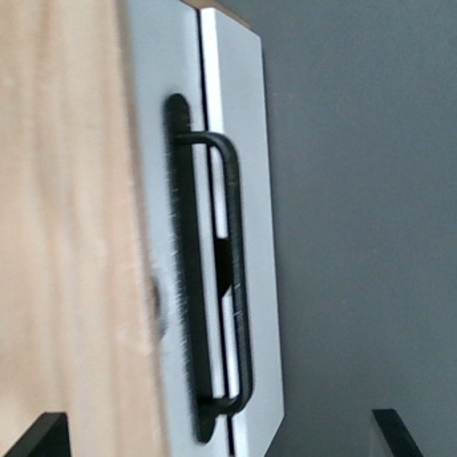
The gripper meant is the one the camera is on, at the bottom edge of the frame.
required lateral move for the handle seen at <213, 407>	Left
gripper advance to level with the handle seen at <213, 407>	152 millimetres
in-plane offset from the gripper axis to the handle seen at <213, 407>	Left 15 millimetres, down 49 millimetres
